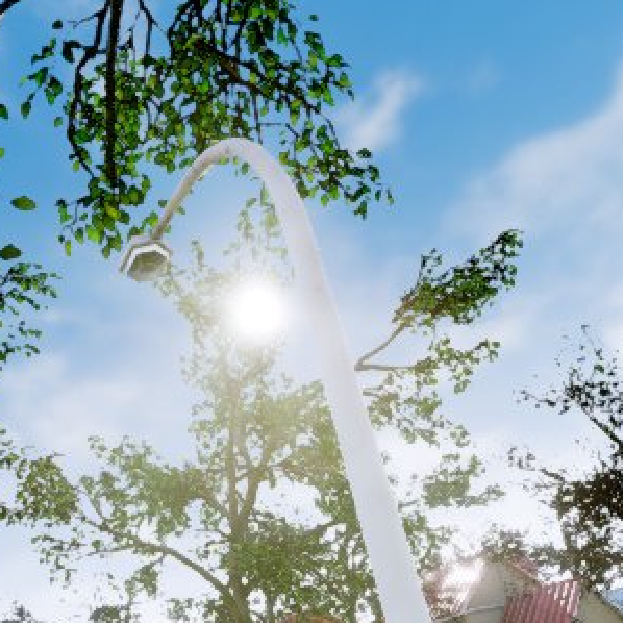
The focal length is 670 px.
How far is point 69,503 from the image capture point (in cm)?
2703

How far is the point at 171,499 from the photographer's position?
3660 centimetres

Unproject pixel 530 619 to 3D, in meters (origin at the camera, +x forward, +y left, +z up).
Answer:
(35.07, -12.15, -17.19)

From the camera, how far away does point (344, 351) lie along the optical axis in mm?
3867

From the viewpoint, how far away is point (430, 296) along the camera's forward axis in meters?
32.3

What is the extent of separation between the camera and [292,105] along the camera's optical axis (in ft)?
30.1

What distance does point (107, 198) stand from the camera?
743 centimetres

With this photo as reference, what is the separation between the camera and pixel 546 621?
3404 cm

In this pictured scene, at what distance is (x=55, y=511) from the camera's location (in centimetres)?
2793

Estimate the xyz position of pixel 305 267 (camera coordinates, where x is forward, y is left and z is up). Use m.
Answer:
(4.15, 0.05, 0.22)

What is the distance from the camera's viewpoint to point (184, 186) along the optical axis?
5832 millimetres

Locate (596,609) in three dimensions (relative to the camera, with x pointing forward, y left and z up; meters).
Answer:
(34.58, -15.47, -16.26)
